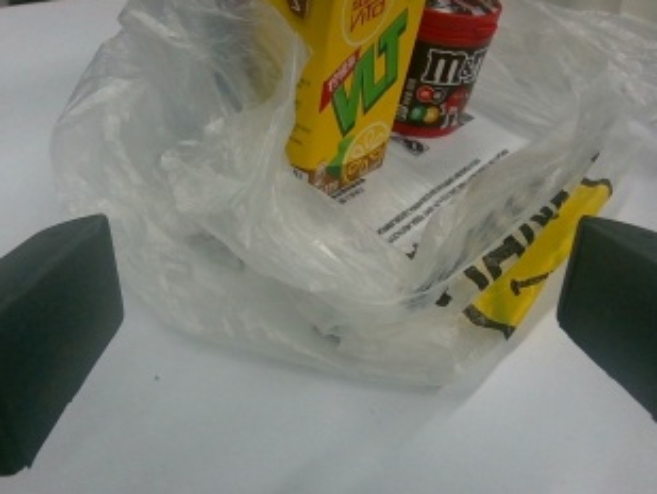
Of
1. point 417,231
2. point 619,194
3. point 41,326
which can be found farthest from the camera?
point 619,194

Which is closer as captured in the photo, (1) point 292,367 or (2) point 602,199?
(1) point 292,367

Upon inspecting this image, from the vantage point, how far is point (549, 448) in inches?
6.26

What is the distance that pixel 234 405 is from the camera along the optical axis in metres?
0.154

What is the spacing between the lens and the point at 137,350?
16.4 cm

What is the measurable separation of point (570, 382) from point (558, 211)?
0.074 metres

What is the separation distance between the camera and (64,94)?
28.0cm

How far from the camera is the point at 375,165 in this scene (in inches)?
10.11

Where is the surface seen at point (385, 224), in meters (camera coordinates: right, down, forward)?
(0.028, -0.011, 0.230)

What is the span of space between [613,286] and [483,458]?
9.8 centimetres

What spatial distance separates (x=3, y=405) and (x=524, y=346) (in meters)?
0.181

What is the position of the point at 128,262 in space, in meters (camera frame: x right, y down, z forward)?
(-0.080, 0.006, 0.181)

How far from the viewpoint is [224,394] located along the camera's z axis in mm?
157

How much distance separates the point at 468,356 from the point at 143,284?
0.127m

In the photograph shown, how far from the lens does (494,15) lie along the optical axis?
0.815ft

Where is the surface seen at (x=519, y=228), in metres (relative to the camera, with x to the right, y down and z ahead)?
(0.071, -0.007, 0.176)

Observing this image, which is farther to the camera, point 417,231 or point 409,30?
point 417,231

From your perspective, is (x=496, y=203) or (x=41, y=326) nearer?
(x=41, y=326)

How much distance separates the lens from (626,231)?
0.259 ft

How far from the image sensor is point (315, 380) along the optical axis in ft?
0.542

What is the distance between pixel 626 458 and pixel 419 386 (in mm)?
72

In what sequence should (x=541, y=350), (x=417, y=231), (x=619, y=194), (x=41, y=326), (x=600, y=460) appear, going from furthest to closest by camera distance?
(x=619, y=194) > (x=417, y=231) > (x=541, y=350) > (x=600, y=460) > (x=41, y=326)

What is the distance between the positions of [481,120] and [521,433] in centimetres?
22.1
